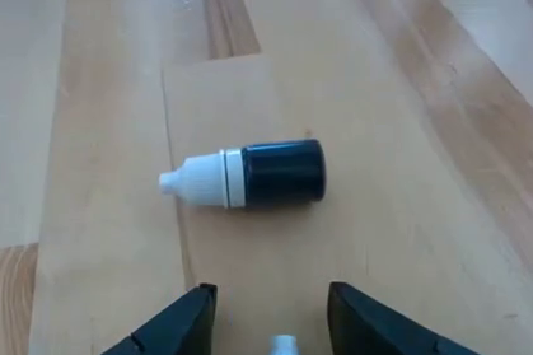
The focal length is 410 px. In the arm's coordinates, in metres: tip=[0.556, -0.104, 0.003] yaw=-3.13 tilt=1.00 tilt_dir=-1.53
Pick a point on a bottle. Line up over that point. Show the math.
Bottle: pixel (271, 173)
Spot straight below the gripper: (273, 304)
Offset right in the image ~ 0.001 m
Offset up in the image ~ 0.030 m
Image right, in the arm's axes = (cos(yaw), sin(yaw)) = (cos(-3.13), sin(-3.13)) = (-1.000, -0.012)
Image up, in the arm's axes = (-sin(yaw), cos(yaw)) = (0.012, -1.000)
Move = offset right * image right + offset up * image up = 0.001 * (-1.000, -0.012) + 0.030 * (0.012, -1.000) = (-0.001, -0.030) m
Target = tip + move = (0.556, -0.104) + (-0.001, -0.030) = (0.555, -0.134) m
Length of the move = sqrt((-0.001)**2 + (-0.030)**2) = 0.030 m
Lined up already (within 0.02 m)? 0.030 >= 0.02, so no
